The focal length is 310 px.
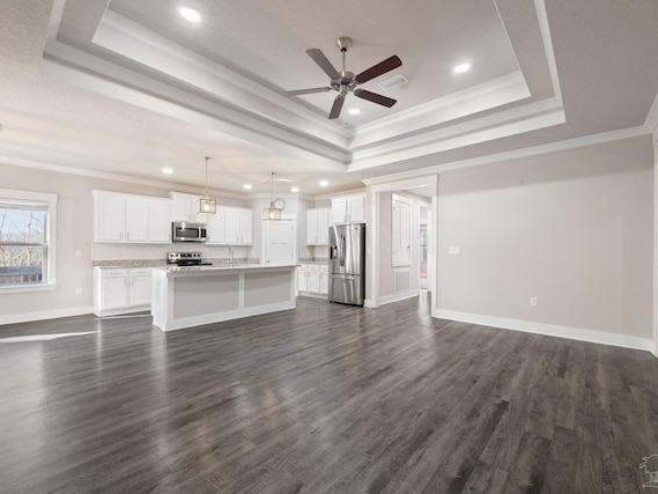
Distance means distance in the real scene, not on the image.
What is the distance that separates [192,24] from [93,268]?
532cm

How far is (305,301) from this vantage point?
24.3 feet

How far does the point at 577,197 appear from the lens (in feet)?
13.8

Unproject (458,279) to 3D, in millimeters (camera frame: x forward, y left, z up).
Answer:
(5334, -2276, -565)

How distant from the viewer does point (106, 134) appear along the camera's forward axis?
4.12 metres

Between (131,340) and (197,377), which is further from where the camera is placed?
(131,340)

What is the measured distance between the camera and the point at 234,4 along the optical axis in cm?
256

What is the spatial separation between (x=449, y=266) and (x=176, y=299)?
4.57 meters

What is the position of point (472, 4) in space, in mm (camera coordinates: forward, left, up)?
(2495, -1180, 1992)

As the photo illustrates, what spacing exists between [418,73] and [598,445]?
369 centimetres

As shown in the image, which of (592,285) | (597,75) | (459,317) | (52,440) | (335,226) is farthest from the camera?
(335,226)

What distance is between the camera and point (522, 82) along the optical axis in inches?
139

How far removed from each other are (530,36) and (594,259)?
3129 mm

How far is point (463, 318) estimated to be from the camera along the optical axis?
206 inches

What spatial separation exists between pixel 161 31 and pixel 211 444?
11.6ft

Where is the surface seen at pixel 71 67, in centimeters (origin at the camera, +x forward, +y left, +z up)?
(283, 234, 163)

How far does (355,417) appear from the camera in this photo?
7.51ft

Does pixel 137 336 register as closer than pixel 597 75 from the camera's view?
No

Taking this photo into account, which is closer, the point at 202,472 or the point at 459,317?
the point at 202,472

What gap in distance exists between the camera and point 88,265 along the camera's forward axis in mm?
6081

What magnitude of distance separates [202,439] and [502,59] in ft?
14.4

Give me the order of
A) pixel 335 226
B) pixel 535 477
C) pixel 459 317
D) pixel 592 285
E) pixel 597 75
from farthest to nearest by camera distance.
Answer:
pixel 335 226
pixel 459 317
pixel 592 285
pixel 597 75
pixel 535 477

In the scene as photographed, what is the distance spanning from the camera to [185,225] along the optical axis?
7003 mm
